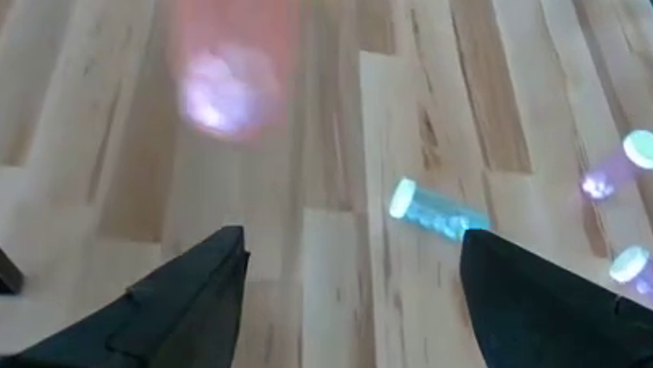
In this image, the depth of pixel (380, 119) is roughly 40 centimeters.
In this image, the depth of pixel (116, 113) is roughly 35 centimeters.
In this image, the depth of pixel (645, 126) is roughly 45 centimeters.
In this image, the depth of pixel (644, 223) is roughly 40 centimeters.
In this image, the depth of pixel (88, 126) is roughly 35 centimeters.
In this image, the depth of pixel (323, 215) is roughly 35 centimeters.
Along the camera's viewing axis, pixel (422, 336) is 32 centimeters out.
